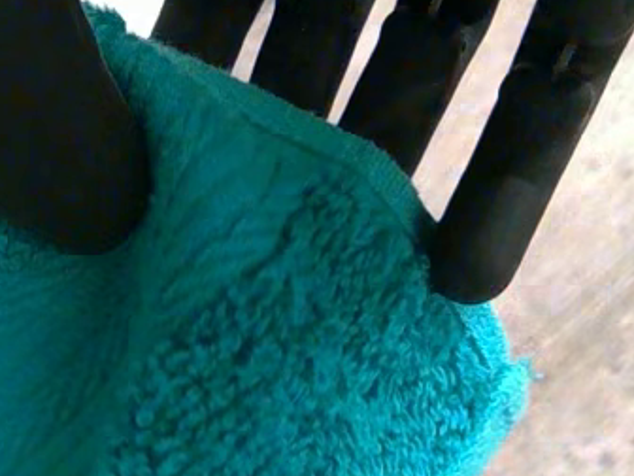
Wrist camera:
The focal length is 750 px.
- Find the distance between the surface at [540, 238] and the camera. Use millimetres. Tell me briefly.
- It's 733 millimetres away.
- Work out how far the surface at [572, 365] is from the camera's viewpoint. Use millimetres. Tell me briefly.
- Looks like 681 millimetres.
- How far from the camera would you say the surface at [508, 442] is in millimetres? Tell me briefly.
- Approximately 679 millimetres.
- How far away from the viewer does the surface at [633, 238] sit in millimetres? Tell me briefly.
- Looks like 698 millimetres.
